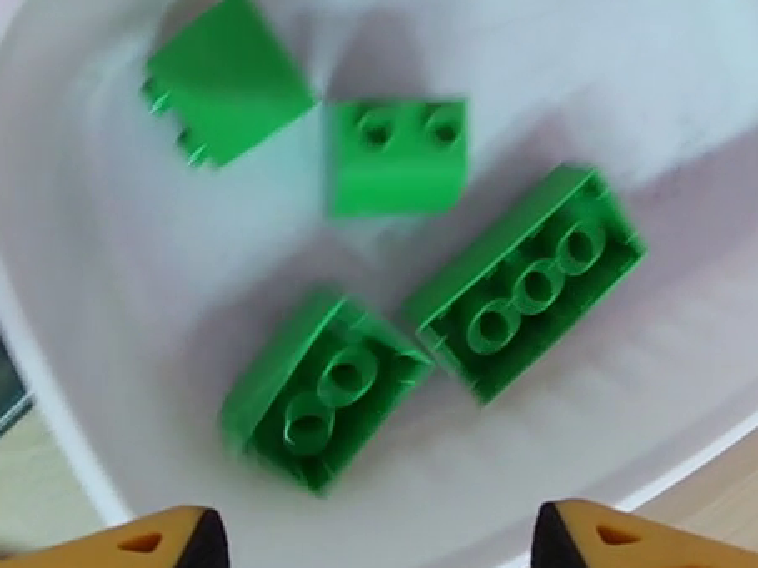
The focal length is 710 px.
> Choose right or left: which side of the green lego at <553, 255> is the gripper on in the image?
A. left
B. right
A
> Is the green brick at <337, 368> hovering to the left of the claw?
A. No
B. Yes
B
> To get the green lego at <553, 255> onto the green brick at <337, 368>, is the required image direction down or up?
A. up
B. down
B
